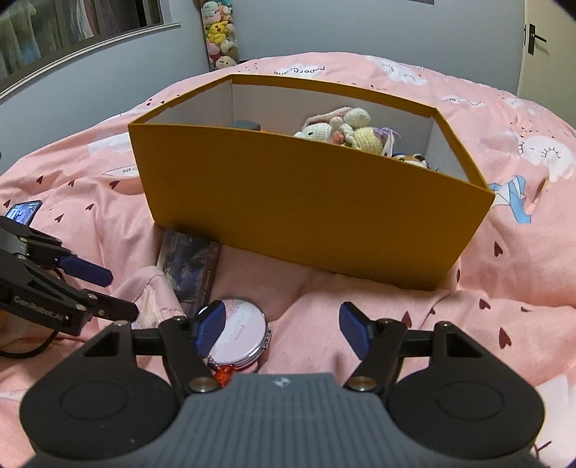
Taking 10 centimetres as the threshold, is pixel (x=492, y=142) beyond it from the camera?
yes

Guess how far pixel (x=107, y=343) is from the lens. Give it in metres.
The camera is 0.071 metres from pixel (x=107, y=343).

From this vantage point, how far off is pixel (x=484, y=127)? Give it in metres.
Roughly 0.346 metres.

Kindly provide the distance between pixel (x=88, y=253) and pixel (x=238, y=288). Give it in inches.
Just about 6.8 inches.

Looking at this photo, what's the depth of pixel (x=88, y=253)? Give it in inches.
Close to 9.3 inches.

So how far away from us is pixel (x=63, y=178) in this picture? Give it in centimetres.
Depth: 29.1 centimetres.

